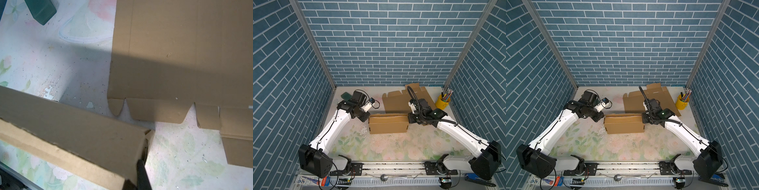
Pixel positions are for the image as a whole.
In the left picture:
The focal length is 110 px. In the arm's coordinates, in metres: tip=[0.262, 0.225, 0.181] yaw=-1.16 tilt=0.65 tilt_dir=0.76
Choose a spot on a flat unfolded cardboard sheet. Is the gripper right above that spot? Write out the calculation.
Flat unfolded cardboard sheet: at (205, 51)
Spot straight below the gripper: (152, 135)
Error right in the image ≈ 0.124 m
Error up in the image ≈ 0.179 m
Image right, in the arm's axes = (cos(yaw), sin(yaw)) = (cos(-1.16), sin(-1.16)) = (0.399, -0.917)
Image up, in the arm's axes = (-sin(yaw), cos(yaw)) = (0.917, 0.399)
Move = error right · image right + error up · image up = 0.124 · (0.399, -0.917) + 0.179 · (0.917, 0.399) = (0.214, -0.042) m
New position = tip + move = (0.262, 0.225) + (0.214, -0.042) = (0.476, 0.183) m
Distance to move = √(0.214² + (-0.042)²) = 0.218 m
Lined up (within 0.02 m)? 0.218 ≥ 0.02, so no
